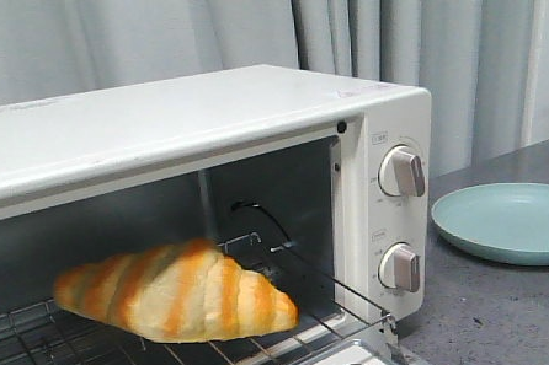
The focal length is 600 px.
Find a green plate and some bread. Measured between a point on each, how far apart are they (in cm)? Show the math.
Green plate: at (527, 224), depth ≈ 68.5 cm
Bread: at (171, 291), depth ≈ 36.8 cm
Difference in the image plane ≈ 33.9 cm
Depth difference = 68.5 - 36.8 = 31.7 cm
Straight-line distance = √(difference in the image plane² + depth difference²) = √(33.9² + 31.7²) = 46.4 cm
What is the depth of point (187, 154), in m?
0.323
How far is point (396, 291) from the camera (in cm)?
46.6
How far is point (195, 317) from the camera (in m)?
0.365
